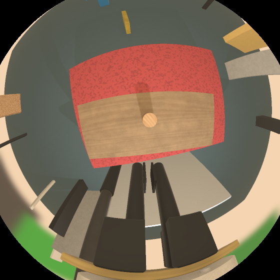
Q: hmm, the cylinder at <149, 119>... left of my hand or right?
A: Going by the photo, right.
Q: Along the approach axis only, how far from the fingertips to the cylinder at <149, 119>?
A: 24.4 cm ahead.
